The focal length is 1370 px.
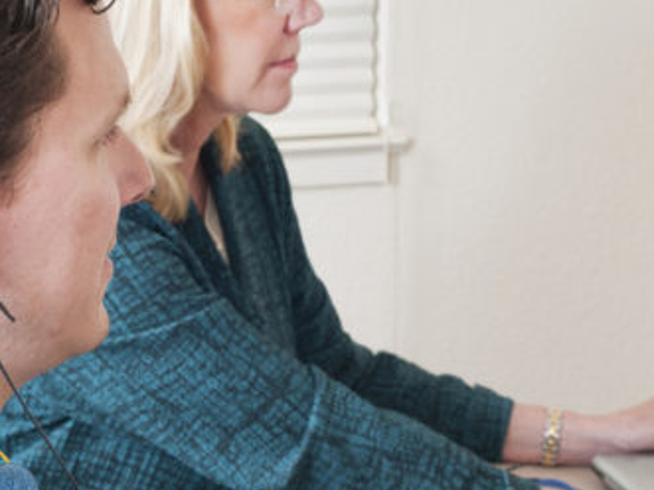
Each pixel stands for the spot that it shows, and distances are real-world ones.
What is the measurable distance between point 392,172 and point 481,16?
30 centimetres

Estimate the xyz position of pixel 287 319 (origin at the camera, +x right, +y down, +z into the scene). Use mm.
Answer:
(-47, 89, 1643)

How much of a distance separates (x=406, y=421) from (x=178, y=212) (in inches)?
12.6

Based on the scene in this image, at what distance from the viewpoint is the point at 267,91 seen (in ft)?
4.97

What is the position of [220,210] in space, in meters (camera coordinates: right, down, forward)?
(-0.12, -0.04, 1.58)

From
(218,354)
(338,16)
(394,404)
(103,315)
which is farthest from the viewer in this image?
(338,16)

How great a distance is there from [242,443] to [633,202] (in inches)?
50.7

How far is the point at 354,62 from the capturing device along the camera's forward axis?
7.45 feet

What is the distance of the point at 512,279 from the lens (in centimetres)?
239

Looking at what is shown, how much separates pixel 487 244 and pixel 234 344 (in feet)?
3.59

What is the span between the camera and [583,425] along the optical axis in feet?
5.47

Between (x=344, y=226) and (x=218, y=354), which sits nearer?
(x=218, y=354)

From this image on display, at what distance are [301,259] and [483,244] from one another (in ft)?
2.26

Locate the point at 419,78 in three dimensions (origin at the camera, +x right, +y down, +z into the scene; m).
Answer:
(0.15, -0.28, 2.28)

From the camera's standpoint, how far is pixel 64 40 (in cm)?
75

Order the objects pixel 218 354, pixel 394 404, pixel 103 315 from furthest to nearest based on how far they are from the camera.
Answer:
pixel 394 404 > pixel 218 354 > pixel 103 315

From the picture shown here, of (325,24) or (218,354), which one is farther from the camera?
(325,24)

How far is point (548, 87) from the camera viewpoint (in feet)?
7.67

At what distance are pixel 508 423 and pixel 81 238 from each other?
103 cm

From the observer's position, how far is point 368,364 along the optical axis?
179 cm

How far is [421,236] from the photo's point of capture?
233cm

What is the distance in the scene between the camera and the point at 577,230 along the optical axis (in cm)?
241

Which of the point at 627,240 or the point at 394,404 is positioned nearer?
the point at 394,404
